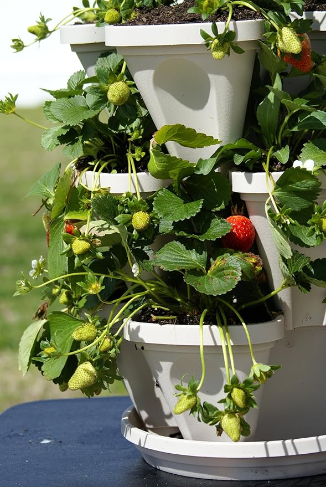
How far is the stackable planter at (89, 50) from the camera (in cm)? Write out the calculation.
Edge pixels: (61, 26), (93, 75)
Actual span ≈ 5.3 cm
Span in the image = √((93 − 61)² + (75 − 26)²) = 59 px
Focal length ≈ 1820 px
Depth = focal length × actual span ÷ span in the image = 1820 × 5.3 ÷ 59 = 163.5 cm
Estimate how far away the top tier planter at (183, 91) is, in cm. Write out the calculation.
Edge pixels: (104, 38), (261, 38)
Actual span ≈ 13.0 cm
Span in the image = 261 − 104 = 157 px
Depth = focal length × actual span ÷ span in the image = 1820 × 13.0 ÷ 157 = 150.7 cm
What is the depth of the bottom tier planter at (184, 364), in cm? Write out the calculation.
Edge pixels: (123, 335), (283, 335)
Actual span ≈ 13.3 cm
Span in the image = 283 − 123 = 160 px
Depth = focal length × actual span ÷ span in the image = 1820 × 13.3 ÷ 160 = 151.3 cm
